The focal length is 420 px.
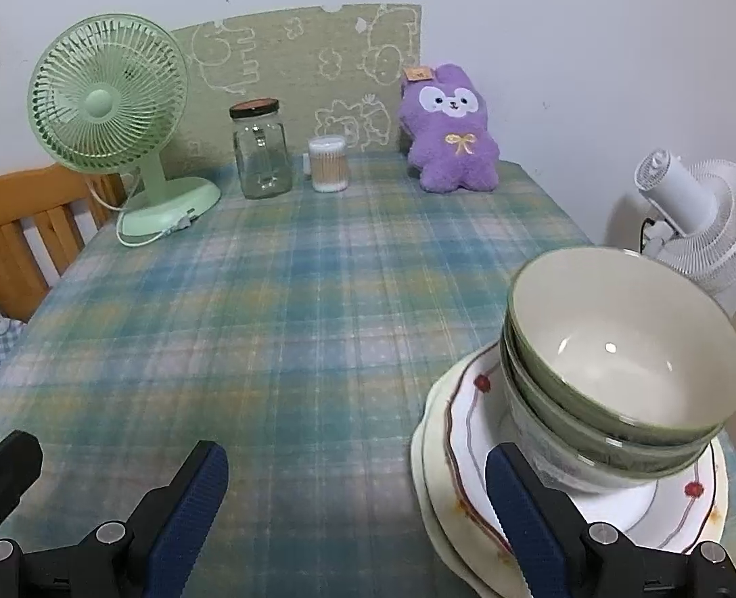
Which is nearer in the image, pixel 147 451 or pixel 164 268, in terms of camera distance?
pixel 147 451

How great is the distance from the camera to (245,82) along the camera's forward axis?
60.3 cm

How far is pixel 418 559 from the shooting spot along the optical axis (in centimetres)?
20.0

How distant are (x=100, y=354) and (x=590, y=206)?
881 mm

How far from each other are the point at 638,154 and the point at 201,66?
0.84 meters

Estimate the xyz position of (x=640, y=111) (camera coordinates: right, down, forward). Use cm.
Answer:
(54.2, -38.9, 64.4)

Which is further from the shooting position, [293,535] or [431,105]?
[431,105]

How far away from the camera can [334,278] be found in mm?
417

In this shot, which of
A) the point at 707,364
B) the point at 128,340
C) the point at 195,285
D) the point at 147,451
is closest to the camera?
the point at 707,364

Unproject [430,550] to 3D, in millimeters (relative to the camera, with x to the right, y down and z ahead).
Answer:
(37, 142, 204)

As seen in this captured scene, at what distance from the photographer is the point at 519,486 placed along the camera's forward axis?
0.286 feet

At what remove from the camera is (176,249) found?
486 millimetres

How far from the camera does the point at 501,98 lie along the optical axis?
64.3 centimetres

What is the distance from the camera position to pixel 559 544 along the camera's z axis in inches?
2.60

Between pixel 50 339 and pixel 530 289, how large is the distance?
0.46 meters

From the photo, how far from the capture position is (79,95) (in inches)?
14.02

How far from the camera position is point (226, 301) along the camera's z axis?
1.298 ft

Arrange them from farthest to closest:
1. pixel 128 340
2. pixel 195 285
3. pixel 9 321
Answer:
pixel 9 321 > pixel 195 285 > pixel 128 340

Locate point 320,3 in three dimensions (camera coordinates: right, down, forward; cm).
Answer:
(-6.9, -46.9, 53.3)

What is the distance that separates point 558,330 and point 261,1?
64.0 centimetres

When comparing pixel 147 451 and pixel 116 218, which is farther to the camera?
pixel 116 218

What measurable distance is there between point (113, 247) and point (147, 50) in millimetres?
280
